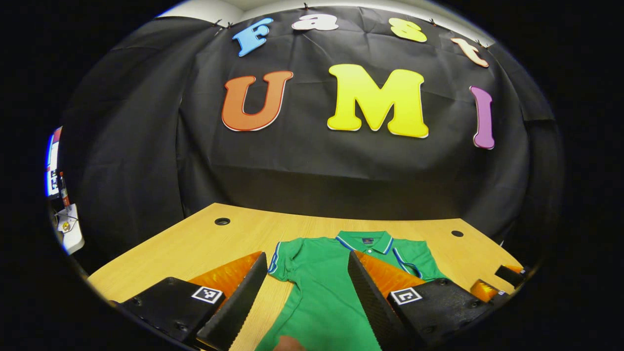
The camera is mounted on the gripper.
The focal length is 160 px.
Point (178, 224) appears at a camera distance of 0.36 metres.
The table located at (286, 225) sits 0.46 metres from the camera.
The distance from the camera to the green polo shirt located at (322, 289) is 0.22 metres.
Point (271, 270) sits 0.26 metres from the camera.
